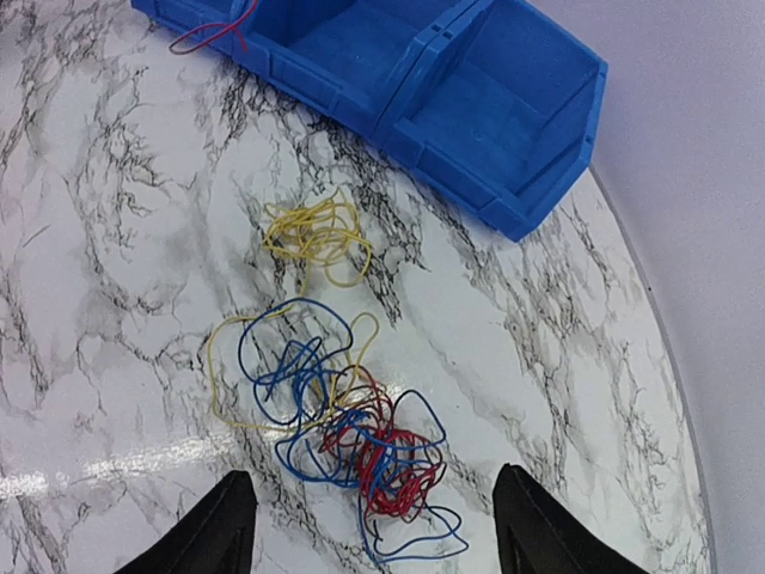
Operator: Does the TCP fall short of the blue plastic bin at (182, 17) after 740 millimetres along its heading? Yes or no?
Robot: no
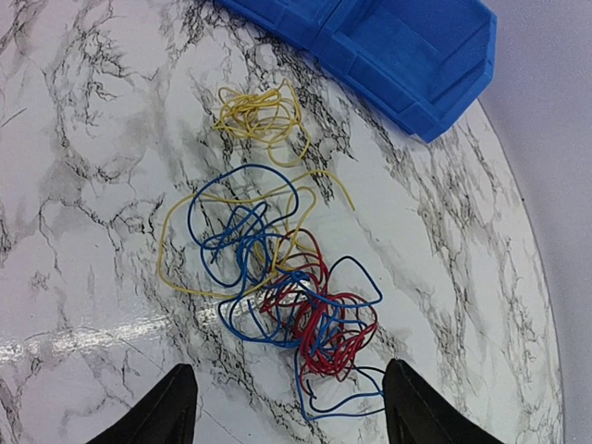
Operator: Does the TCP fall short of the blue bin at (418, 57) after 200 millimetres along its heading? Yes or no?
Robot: yes
